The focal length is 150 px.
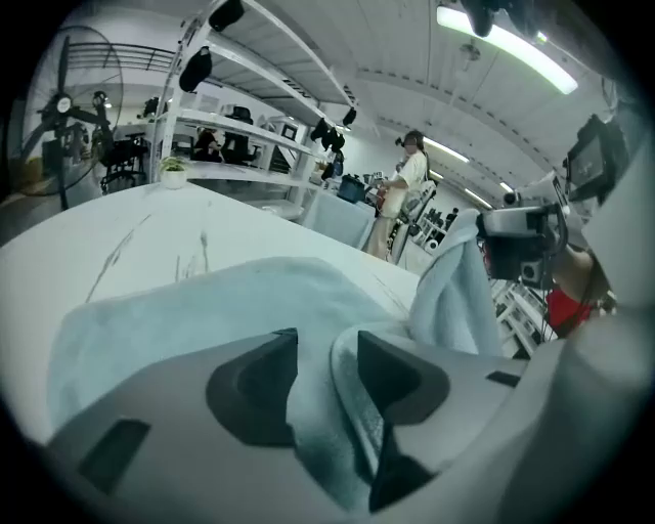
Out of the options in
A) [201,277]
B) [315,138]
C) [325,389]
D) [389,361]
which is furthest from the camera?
[315,138]

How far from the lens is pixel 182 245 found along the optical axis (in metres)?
0.15

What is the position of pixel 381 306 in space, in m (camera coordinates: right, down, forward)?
(0.068, 0.060, 0.183)

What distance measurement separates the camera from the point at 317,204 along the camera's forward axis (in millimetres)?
1507

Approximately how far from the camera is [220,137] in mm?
1904

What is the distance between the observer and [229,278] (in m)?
0.14

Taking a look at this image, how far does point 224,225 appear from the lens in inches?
8.38

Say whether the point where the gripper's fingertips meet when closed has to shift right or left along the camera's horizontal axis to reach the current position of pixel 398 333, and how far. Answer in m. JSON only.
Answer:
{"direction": "right", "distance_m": 0.070}

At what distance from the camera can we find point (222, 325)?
9.9cm

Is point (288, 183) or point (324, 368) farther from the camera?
point (288, 183)

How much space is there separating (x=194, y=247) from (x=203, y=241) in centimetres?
1.7

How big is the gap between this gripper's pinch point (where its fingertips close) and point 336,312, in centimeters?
4.3

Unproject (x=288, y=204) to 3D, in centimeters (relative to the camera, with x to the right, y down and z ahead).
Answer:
(-62.8, -88.4, 239.4)

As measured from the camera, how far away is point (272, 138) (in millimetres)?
1077

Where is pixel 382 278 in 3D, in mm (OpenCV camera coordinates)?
(91, 33, 243)

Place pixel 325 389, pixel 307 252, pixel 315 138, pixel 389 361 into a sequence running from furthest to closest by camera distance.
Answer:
1. pixel 315 138
2. pixel 307 252
3. pixel 325 389
4. pixel 389 361

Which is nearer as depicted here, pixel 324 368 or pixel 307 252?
pixel 324 368

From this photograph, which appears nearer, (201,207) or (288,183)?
(201,207)

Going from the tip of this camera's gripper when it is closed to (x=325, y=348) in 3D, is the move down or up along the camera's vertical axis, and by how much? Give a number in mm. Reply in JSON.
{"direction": "down", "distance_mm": 20}

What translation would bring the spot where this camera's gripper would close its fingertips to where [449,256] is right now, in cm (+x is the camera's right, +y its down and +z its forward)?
(10.7, -5.5, 1.2)

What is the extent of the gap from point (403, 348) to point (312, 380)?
69 millimetres

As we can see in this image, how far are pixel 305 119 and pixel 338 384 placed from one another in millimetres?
2398

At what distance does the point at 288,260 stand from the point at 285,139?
150.2cm

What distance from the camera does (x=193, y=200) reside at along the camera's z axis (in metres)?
0.25

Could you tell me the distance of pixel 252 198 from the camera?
2023 millimetres

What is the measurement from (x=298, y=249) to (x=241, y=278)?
104 millimetres
